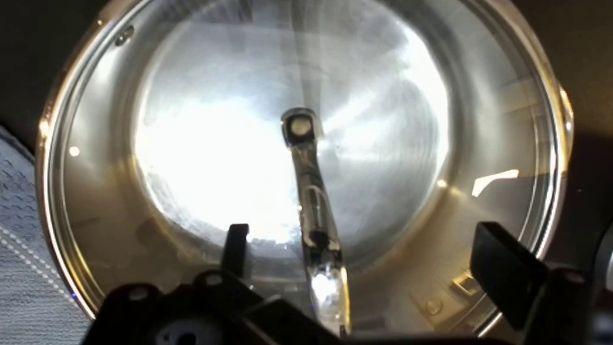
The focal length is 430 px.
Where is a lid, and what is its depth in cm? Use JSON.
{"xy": [421, 81], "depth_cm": 29.4}
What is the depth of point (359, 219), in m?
0.335
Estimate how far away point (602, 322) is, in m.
0.110
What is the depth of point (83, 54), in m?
0.174
